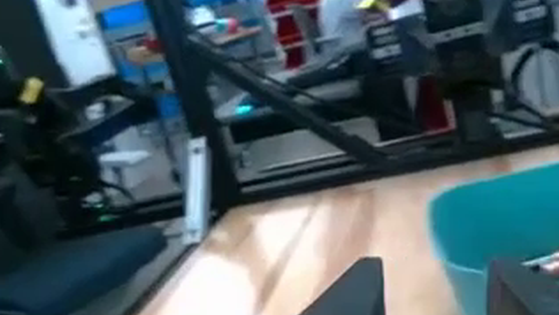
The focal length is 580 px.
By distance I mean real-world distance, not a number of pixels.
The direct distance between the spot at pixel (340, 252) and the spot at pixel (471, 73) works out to 11.0 in.
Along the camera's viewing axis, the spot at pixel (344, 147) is 30.3 in out.
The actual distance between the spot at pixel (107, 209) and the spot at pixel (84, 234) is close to 1.9 in.
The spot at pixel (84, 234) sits 35.3 in from the camera.
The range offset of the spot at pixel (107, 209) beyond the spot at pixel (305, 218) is 7.9 in.
